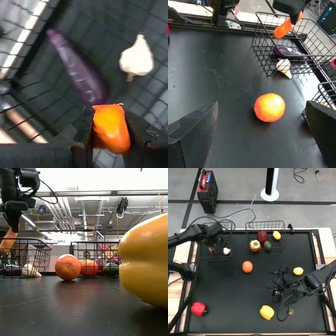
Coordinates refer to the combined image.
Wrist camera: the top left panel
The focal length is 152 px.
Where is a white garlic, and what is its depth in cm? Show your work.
Pixel: (136, 58)
Edges: (119, 64), (150, 50)
Size in pixels = √((150 - 119)² + (64 - 50)²) = 34 px
Actual size ≈ 4.8 cm
Depth = focal length · actual size / size in pixels = 152 · 4.8 / 34 = 21.5 cm
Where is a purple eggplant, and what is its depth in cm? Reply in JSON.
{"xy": [76, 70], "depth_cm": 23.6}
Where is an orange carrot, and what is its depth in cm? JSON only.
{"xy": [110, 127], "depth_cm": 7.6}
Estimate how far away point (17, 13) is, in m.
0.301
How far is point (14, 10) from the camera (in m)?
0.302
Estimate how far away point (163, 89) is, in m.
0.242
